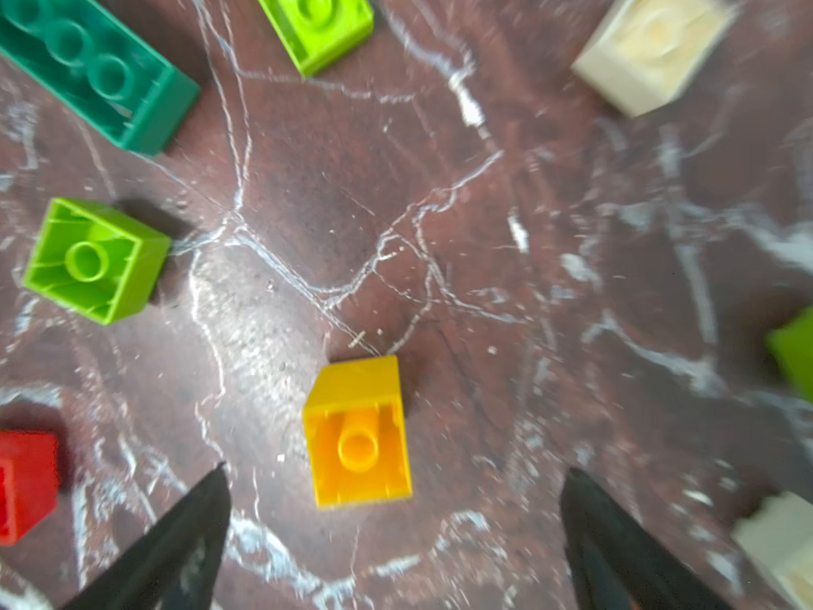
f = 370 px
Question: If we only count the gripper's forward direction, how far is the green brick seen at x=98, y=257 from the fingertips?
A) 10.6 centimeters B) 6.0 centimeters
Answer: B) 6.0 centimeters

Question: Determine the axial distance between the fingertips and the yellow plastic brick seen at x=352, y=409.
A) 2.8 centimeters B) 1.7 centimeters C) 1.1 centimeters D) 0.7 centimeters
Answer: A) 2.8 centimeters

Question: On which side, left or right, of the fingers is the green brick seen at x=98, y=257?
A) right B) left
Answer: B) left

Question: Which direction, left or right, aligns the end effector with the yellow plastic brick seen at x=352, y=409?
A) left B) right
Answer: A) left

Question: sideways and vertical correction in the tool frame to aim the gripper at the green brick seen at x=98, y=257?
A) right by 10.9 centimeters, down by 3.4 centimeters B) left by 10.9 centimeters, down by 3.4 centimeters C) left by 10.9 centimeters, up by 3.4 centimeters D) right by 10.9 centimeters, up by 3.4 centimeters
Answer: C) left by 10.9 centimeters, up by 3.4 centimeters

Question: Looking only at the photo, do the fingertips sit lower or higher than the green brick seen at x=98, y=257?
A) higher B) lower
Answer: B) lower

